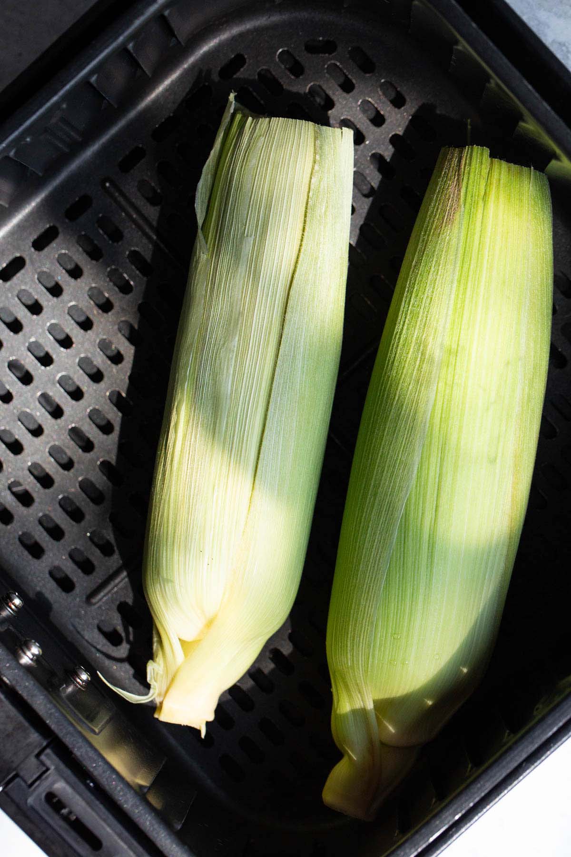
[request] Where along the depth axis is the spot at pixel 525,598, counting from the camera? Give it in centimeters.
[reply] ~36.9 centimeters
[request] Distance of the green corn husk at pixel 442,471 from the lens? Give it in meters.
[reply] ~0.328 meters
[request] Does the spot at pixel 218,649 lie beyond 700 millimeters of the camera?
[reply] no
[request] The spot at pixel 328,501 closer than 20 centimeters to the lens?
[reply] no
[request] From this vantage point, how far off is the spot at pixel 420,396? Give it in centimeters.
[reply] ~33.0 centimeters
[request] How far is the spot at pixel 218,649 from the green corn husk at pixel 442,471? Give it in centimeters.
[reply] ~9.4 centimeters
